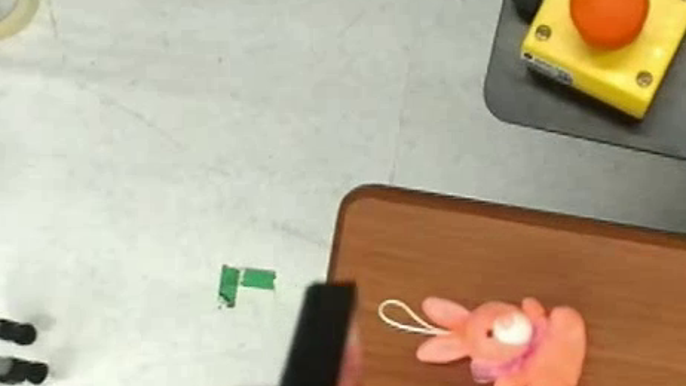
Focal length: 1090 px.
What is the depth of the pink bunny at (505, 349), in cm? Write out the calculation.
Actual size: about 7.4 cm
Edges: (445, 334), (581, 368)
Size in the image = sqrt((581 - 445)^2 + (368 - 334)^2) = 140 px
Distance from the camera = focal length * actual size / size in the image = 1090 * 7.4 / 140 = 57.6 cm
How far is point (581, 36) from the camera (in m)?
0.553
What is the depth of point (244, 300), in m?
1.384
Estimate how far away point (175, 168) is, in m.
1.403
